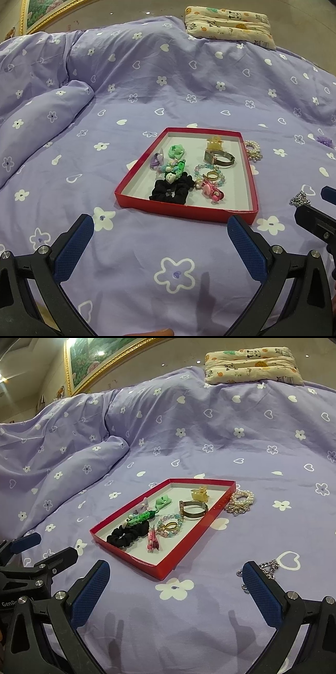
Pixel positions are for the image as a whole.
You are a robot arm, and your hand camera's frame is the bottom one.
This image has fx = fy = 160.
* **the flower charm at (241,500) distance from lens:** 0.302 m
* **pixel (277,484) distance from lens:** 0.325 m
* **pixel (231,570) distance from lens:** 0.176 m
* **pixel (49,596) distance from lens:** 0.078 m
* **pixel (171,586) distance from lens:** 0.167 m
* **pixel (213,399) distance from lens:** 0.521 m
